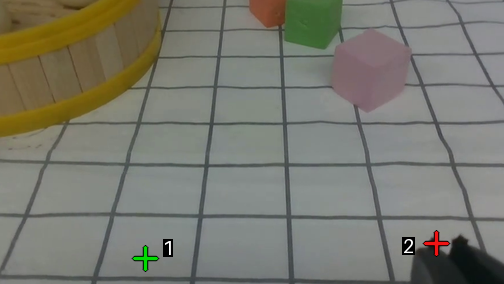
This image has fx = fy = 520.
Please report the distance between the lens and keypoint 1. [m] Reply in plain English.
Around 0.261 metres.
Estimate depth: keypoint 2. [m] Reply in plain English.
Its depth is about 0.260 metres.
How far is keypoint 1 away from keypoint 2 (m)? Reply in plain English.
Straight line: 0.145 metres.
